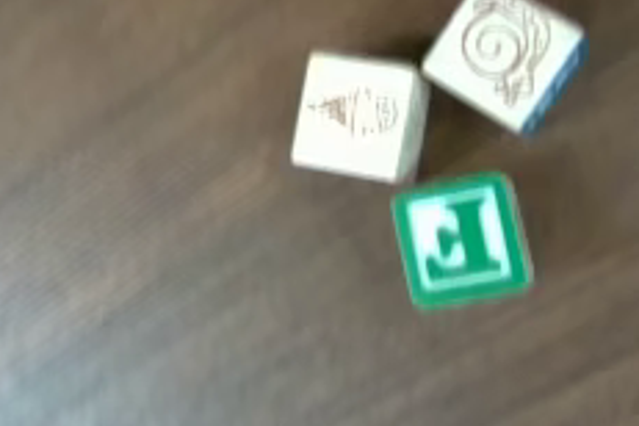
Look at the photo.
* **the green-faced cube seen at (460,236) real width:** 3.0 cm
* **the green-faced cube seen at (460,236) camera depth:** 22.6 cm
